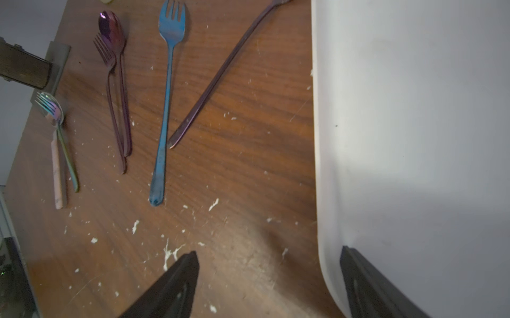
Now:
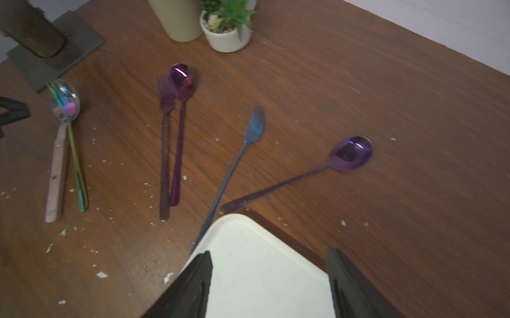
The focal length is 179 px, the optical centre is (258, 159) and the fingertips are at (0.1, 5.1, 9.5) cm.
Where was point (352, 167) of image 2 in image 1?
out of view
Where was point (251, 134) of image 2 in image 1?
[172, 31]
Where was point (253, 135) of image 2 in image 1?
[175, 32]
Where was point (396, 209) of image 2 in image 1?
out of view
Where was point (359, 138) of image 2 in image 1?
out of view
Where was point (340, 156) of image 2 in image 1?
out of view
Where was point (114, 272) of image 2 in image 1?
[100, 235]
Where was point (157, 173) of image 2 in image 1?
[113, 132]
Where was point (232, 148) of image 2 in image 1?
[165, 67]
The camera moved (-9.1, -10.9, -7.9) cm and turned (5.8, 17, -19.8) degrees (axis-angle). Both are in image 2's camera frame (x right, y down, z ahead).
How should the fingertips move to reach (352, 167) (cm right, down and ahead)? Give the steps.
Same point in image 1: out of view, so can't triangulate
Depth by eye: about 23.1 cm
Right of the camera = (x - centre x) * depth / focal length = (352 - 258) * 23.1 / 179 = 12.1 cm
Down from the camera = (y - centre y) * depth / focal length = (167 - 159) * 23.1 / 179 = 1.0 cm
From the fingertips = (right, down, depth) - fingertips = (12.1, 1.0, 23.1) - (0.1, 5.1, 9.5) = (12.0, -4.1, 13.6) cm
Between the fingers? no
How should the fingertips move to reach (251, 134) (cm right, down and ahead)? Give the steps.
Same point in image 1: (172, 31)
Lens distortion: small
With the camera's turn undone = (172, 31) rotated by (-5.8, -17, 19.8) degrees = (160, 7)
Parallax in y = 7 - 134 = -127 px
Pixels from centre = 7 - 159 = -152 px
Depth = (focal length * move down - pixels from centre * move ahead) / parallax = (179 * (-10.9) - (-152) * (-7.9)) / (-127) = (-1951.1 - 1200.8) / (-127) = -3151.9 / (-127) = 24.8 cm
Right of the camera: about -1.0 cm
Down from the camera: about -3.3 cm
From the fingertips = (right, down, depth) - fingertips = (-1.0, -3.3, 24.8) - (0.1, 5.1, 9.5) = (-1.1, -8.4, 15.3) cm
Between the fingers? no
